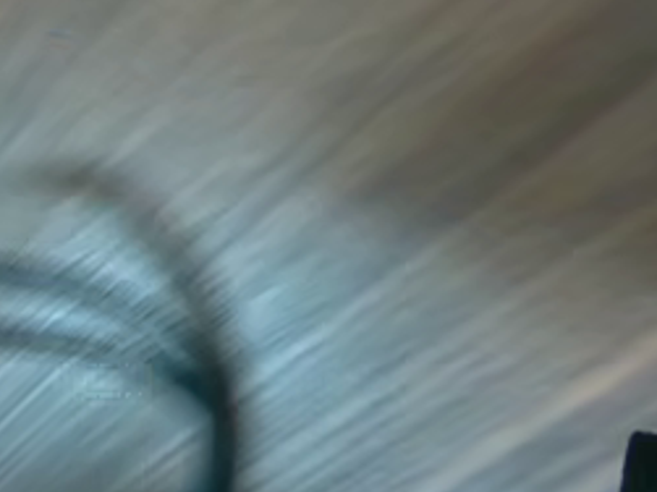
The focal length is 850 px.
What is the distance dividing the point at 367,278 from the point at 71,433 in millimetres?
73

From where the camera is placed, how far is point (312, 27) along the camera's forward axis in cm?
13.4

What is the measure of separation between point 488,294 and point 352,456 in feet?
0.124

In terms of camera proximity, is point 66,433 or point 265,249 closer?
point 265,249

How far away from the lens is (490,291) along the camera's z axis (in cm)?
13.4

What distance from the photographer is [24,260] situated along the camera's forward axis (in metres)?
0.166

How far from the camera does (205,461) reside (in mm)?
160

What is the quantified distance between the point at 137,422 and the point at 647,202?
9.9 centimetres

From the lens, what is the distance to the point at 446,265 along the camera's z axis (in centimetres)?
13.5

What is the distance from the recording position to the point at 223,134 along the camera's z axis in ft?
0.471

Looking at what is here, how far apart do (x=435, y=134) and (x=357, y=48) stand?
0.060 ft

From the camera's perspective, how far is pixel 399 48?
0.130 meters

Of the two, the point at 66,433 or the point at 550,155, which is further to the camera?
the point at 66,433

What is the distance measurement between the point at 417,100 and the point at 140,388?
0.251ft

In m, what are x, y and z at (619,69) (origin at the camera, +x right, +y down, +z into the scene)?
(0.040, -0.025, 0.120)

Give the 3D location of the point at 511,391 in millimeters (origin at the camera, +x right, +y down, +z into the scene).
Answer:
(27, 22, 136)

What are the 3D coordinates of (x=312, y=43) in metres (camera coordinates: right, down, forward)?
(-0.003, -0.033, 0.135)

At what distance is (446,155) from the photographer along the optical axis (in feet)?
0.430

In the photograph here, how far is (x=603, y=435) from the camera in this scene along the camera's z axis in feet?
0.436

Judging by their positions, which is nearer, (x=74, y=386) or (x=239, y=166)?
(x=239, y=166)

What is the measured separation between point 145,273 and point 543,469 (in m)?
0.074
